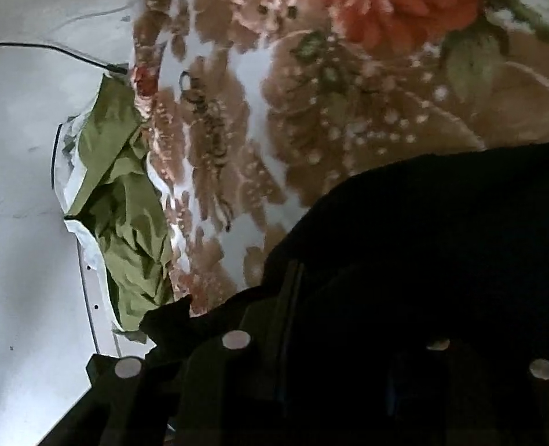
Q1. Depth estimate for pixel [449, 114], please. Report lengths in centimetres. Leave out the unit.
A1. 13.6

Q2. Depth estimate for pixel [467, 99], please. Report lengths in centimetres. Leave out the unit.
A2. 12.6

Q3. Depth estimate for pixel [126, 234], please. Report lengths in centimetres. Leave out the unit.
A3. 66.3

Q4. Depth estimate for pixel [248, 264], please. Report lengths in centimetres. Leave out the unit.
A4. 34.8

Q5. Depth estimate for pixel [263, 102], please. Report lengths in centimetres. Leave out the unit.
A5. 28.2

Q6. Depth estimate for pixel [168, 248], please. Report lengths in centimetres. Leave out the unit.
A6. 67.8

